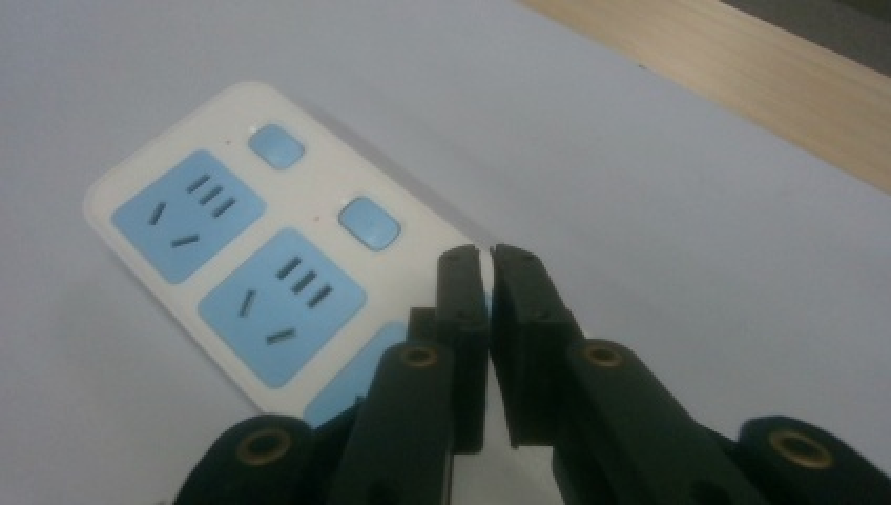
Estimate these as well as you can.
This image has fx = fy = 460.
[INFO] the strip at (253, 261) depth: 5.0 inches
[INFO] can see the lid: false
[INFO] the blue switch button at (370, 221) distance from lens: 5.2 inches
